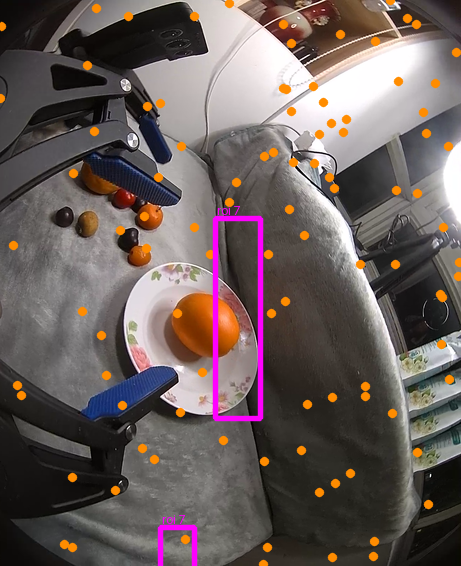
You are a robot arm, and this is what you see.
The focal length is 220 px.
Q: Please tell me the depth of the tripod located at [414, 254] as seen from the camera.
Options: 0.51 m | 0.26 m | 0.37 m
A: 0.26 m
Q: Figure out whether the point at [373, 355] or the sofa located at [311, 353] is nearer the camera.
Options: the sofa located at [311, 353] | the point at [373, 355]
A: the point at [373, 355]
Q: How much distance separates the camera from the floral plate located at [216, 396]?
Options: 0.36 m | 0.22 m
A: 0.22 m
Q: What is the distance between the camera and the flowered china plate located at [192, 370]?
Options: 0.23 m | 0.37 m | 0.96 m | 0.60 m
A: 0.23 m
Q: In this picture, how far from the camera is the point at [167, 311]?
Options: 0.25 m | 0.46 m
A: 0.25 m
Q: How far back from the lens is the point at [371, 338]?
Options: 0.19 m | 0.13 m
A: 0.19 m
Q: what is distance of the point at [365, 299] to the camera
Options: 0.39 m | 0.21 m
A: 0.21 m
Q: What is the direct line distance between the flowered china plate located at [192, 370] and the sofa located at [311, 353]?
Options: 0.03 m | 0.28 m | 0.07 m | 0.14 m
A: 0.14 m
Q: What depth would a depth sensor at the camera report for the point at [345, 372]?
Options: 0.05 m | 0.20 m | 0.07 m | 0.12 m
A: 0.20 m
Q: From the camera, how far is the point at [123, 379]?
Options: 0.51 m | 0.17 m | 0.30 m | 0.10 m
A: 0.17 m
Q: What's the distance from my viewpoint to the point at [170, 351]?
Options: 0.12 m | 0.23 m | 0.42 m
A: 0.23 m
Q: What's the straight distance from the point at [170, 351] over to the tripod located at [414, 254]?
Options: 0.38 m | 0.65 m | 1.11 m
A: 0.38 m
